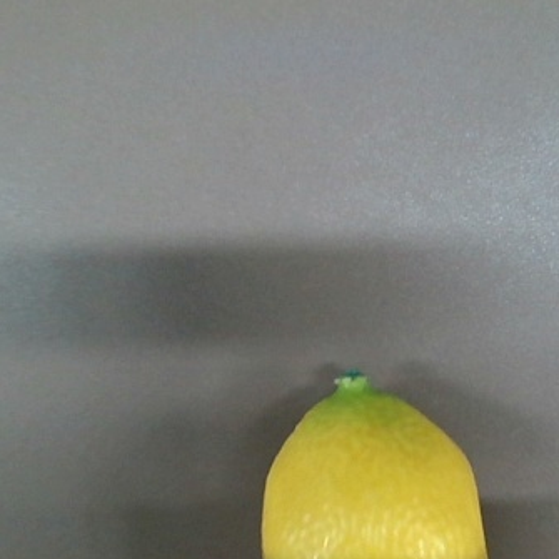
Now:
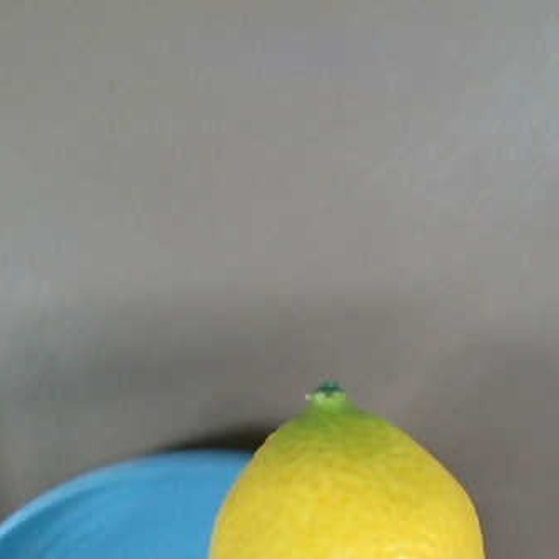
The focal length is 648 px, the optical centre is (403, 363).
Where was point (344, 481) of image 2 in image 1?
moved
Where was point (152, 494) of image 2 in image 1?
out of view
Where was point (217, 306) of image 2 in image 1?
out of view
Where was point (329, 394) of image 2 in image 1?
moved
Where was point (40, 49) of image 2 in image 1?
out of view
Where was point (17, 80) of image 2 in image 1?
out of view
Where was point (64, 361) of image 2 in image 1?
out of view
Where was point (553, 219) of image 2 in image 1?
out of view
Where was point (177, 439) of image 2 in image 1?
out of view
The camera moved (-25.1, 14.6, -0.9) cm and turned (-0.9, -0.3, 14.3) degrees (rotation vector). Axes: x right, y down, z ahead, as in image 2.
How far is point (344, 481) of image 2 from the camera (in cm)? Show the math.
Same point in image 1: it moved, so can't triangulate
Depth ~ 12.3 cm
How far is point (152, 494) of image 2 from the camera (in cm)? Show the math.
Same point in image 1: out of view, so can't triangulate
Depth ~ 20.5 cm
